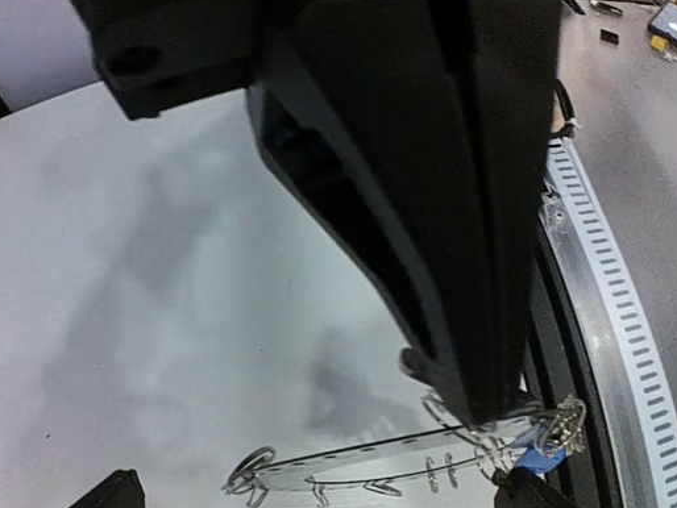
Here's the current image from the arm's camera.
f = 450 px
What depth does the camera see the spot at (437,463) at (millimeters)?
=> I'd say 298 mm.
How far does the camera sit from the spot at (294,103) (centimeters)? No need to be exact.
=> Maybe 6 cm.
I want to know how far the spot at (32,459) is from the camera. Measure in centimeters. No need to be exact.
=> Somewhere near 31 cm.
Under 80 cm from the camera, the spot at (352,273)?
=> yep
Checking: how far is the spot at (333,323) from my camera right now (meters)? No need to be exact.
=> The depth is 0.36 m.
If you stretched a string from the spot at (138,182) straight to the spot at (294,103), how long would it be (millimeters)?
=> Roughly 466 mm.
